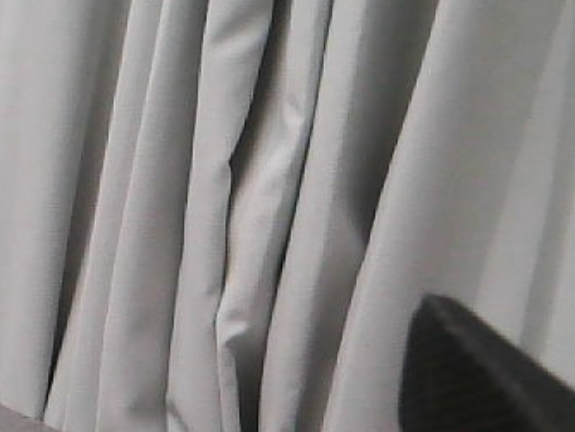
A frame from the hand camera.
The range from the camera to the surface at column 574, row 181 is 59.6 cm.
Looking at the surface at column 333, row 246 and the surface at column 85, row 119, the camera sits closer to the surface at column 333, row 246.
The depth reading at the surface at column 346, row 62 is 57.4 cm.
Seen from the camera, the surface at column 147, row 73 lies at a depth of 63.3 cm.
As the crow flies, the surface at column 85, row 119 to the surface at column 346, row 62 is 24.5 cm.
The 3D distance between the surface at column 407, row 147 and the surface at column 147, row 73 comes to 20.5 cm.
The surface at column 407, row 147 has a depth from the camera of 57.6 cm.
